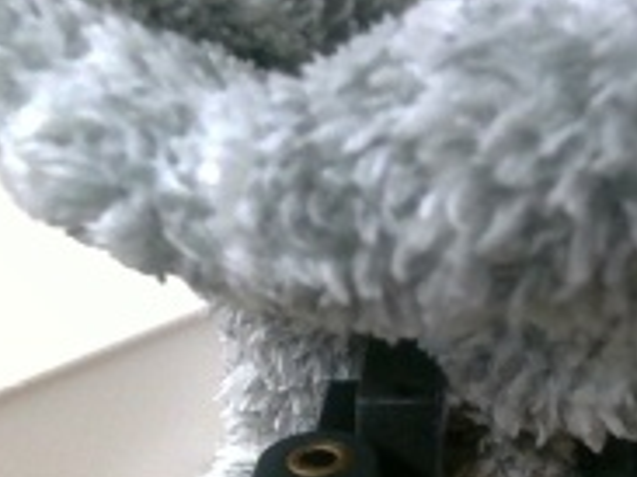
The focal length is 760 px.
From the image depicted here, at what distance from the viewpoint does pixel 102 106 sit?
69 millimetres

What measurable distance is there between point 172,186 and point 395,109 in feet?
0.066

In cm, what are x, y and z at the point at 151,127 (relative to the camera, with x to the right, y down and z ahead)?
(-1.4, -0.9, 6.8)

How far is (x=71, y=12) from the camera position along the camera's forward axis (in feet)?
0.236

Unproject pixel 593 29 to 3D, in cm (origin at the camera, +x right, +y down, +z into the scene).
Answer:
(2.0, -1.6, 5.5)

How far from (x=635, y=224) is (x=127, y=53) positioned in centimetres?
4.5

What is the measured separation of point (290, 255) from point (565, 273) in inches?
0.87

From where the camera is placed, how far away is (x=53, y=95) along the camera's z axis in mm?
71

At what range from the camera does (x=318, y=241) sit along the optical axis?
62 millimetres

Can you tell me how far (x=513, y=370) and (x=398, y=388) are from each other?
13 millimetres

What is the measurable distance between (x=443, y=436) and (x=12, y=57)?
0.176 feet

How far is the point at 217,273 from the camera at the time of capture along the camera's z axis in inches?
2.62

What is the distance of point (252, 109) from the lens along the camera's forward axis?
65 mm

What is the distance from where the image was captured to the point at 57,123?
0.228ft

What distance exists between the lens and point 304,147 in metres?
0.062

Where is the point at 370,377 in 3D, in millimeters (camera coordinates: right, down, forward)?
(5, 14, 77)

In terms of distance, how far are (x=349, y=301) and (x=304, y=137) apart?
14 mm

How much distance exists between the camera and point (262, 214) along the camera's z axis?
0.063m
